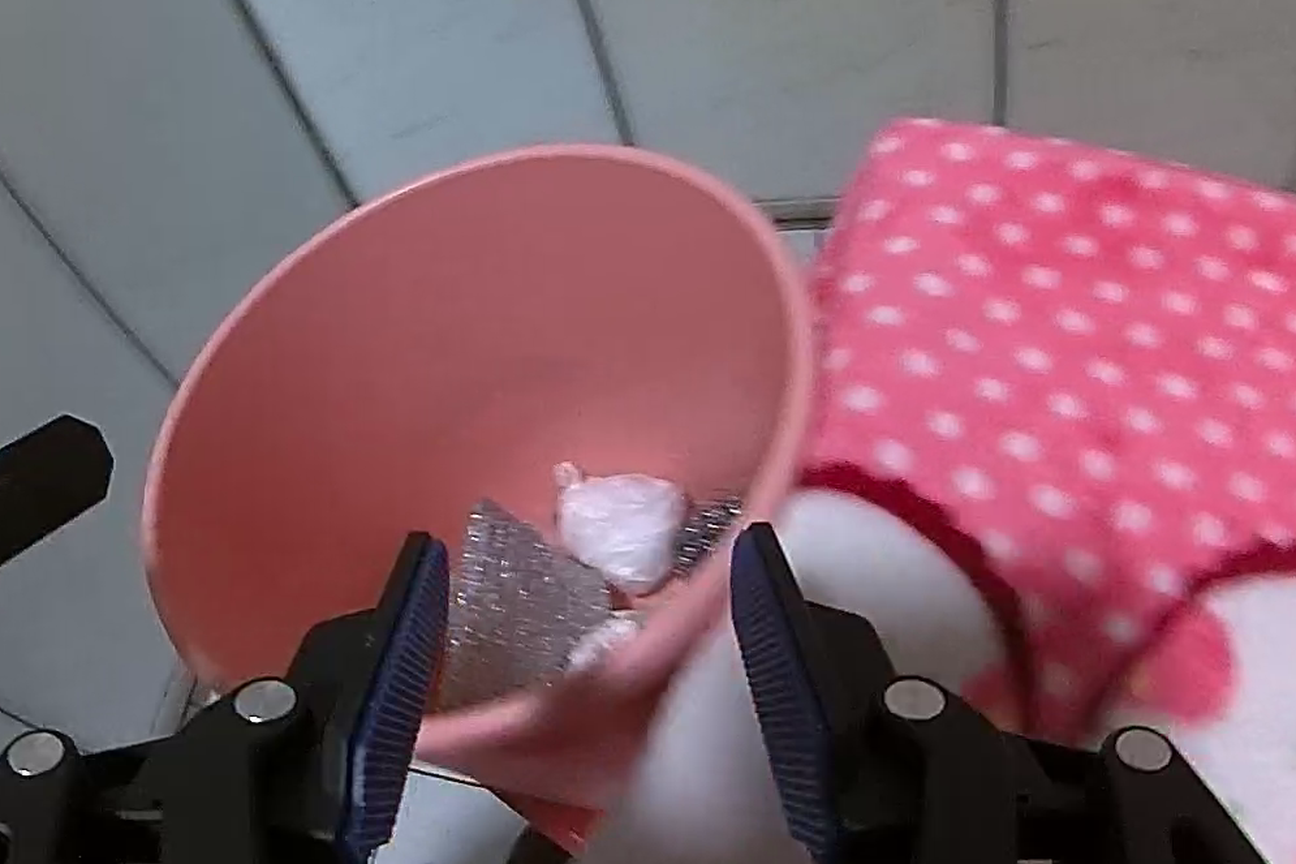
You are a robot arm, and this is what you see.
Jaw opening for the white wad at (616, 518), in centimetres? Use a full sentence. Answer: The real width of the white wad at (616, 518) is roughly 6.2 centimetres.
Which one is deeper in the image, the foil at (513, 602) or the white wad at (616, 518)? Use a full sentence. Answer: From the camera's viewpoint, the farther of the white wad at (616, 518) and the foil at (513, 602) is the white wad.
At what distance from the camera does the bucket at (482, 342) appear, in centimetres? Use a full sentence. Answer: The bucket at (482, 342) has a depth from the camera of 35.8 centimetres.
